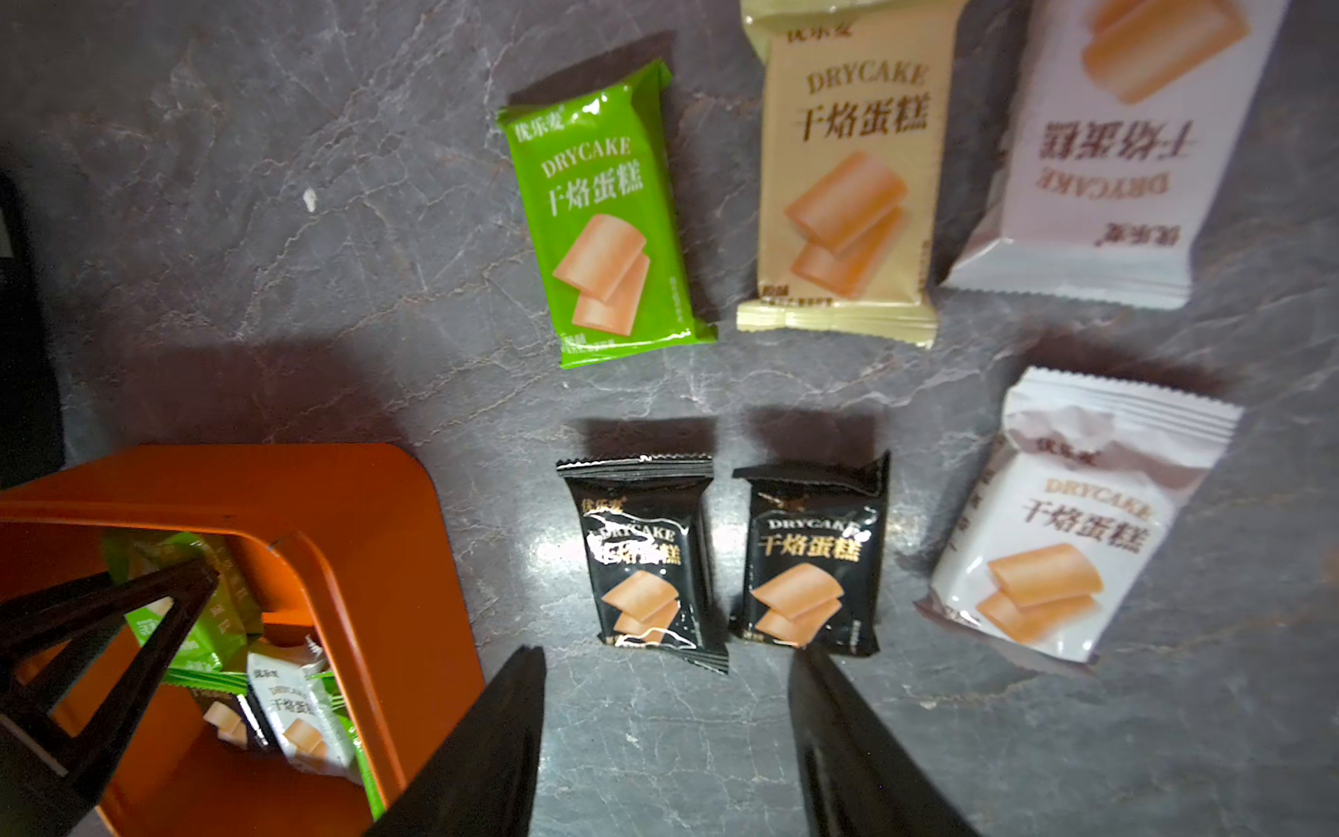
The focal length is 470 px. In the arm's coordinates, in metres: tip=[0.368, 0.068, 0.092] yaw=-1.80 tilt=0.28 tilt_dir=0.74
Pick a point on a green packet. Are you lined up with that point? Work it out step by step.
Green packet: pixel (588, 144)
Spot straight below the gripper: (716, 488)
Offset right in the image ≈ -0.037 m
Offset up in the image ≈ 0.103 m
Image right, in the arm's axes = (cos(yaw), sin(yaw)) = (cos(-1.80), sin(-1.80)) = (-0.227, -0.974)
Image up, in the arm's axes = (-sin(yaw), cos(yaw)) = (0.974, -0.227)
Move = offset right * image right + offset up * image up = -0.037 * (-0.227, -0.974) + 0.103 * (0.974, -0.227) = (0.109, 0.013) m
Target = tip + move = (0.368, 0.068) + (0.109, 0.013) = (0.477, 0.081) m
Length of the move = sqrt(0.109^2 + 0.013^2) = 0.110 m
Lined up (within 0.02 m)? 0.110 >= 0.02, so no
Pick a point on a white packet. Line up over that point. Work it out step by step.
White packet: pixel (1109, 448)
Spot straight below the gripper: (716, 488)
Offset right in the image ≈ 0.109 m
Offset up in the image ≈ 0.029 m
Image right, in the arm's axes = (cos(yaw), sin(yaw)) = (cos(-1.80), sin(-1.80)) = (-0.227, -0.974)
Image up, in the arm's axes = (-sin(yaw), cos(yaw)) = (0.974, -0.227)
Move = offset right * image right + offset up * image up = 0.109 * (-0.227, -0.974) + 0.029 * (0.974, -0.227) = (0.004, -0.113) m
Target = tip + move = (0.368, 0.068) + (0.004, -0.113) = (0.372, -0.045) m
Length of the move = sqrt(0.004^2 + (-0.113)^2) = 0.113 m
Lined up already (within 0.02 m)? 0.113 >= 0.02, so no
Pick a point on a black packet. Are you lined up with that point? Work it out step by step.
Black packet: pixel (639, 495)
Spot straight below the gripper: (716, 488)
Offset right in the image ≈ -0.025 m
Offset up in the image ≈ 0.001 m
Image right, in the arm's axes = (cos(yaw), sin(yaw)) = (cos(-1.80), sin(-1.80)) = (-0.227, -0.974)
Image up, in the arm's axes = (-sin(yaw), cos(yaw)) = (0.974, -0.227)
Move = offset right * image right + offset up * image up = -0.025 * (-0.227, -0.974) + 0.001 * (0.974, -0.227) = (0.007, 0.024) m
Target = tip + move = (0.368, 0.068) + (0.007, 0.024) = (0.375, 0.092) m
Length of the move = sqrt(0.007^2 + 0.024^2) = 0.025 m
Lined up (within 0.02 m)? 0.025 >= 0.02, so no
